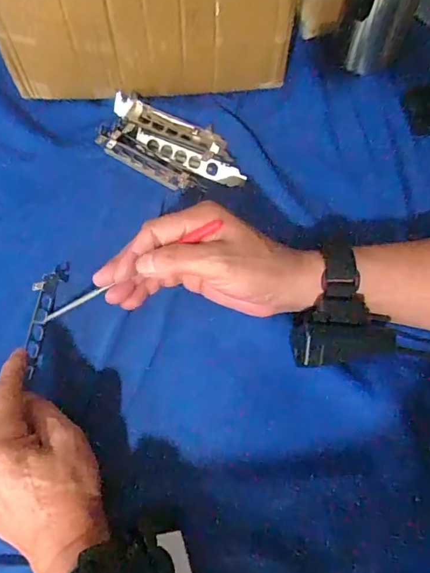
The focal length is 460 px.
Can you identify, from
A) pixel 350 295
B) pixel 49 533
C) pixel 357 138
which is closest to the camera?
pixel 49 533

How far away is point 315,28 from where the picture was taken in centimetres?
53.2

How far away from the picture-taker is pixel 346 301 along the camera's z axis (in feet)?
1.123

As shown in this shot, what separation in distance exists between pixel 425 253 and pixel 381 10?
0.278 m

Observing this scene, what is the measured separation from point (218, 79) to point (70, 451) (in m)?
0.385

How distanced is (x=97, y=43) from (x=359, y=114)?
0.276 metres

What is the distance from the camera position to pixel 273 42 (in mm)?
451

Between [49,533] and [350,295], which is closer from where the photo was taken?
[49,533]

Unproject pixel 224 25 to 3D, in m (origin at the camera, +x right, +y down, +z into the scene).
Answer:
(0.008, -0.243, 0.422)

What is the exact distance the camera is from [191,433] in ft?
1.191

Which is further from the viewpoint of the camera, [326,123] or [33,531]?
[326,123]

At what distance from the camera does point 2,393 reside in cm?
30.7

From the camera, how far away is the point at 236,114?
1.615ft

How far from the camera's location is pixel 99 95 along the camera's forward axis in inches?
18.99

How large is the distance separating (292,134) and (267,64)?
0.074m

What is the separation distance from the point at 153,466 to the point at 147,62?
37.0 centimetres

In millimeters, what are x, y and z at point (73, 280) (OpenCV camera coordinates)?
(-126, -6, 400)

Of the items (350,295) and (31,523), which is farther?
(350,295)

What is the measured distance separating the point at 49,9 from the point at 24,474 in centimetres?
37.4

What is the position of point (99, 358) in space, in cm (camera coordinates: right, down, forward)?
(-9.7, 5.9, 37.9)

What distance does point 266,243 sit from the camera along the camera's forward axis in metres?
0.338

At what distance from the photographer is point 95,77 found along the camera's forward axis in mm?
456

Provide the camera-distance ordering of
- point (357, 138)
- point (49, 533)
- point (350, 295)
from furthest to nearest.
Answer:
point (357, 138), point (350, 295), point (49, 533)
